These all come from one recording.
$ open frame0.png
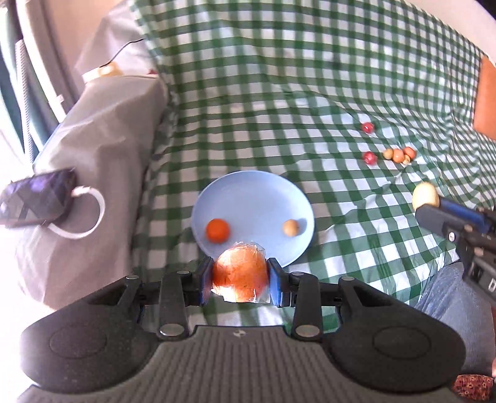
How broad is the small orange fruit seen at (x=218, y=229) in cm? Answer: Probably around 3.8 cm.
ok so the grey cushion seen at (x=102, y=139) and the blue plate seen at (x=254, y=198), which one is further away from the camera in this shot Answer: The blue plate is more distant.
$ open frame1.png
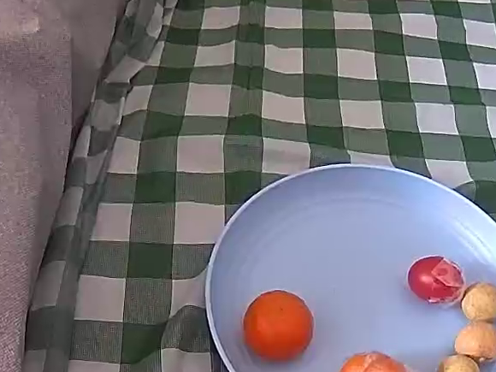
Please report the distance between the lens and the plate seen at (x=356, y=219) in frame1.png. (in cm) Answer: Looks like 40.0 cm.
